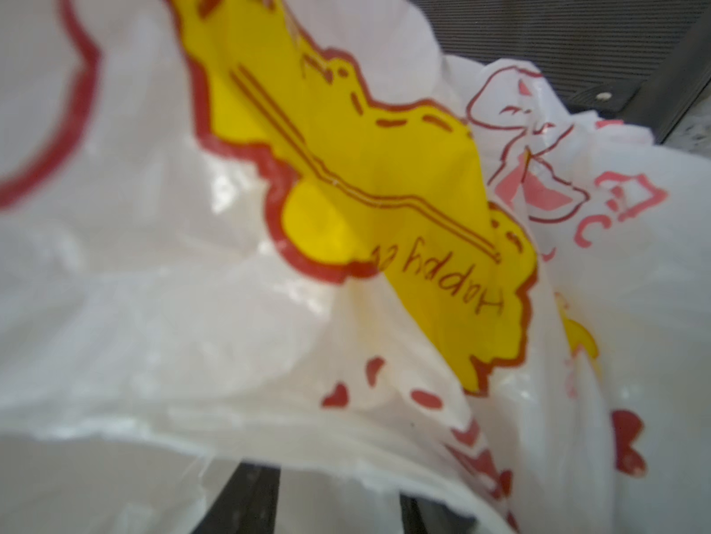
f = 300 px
**More than 5.7 inches between the camera and the spot at pixel column 273, row 492?**
no

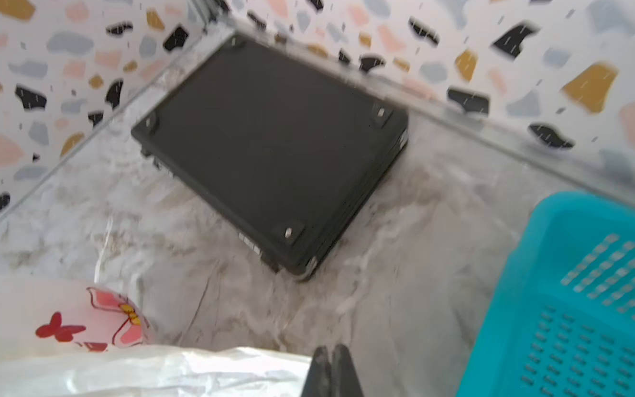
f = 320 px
**More than 6.8 inches between the camera and the spot at pixel column 274, row 88?**
yes

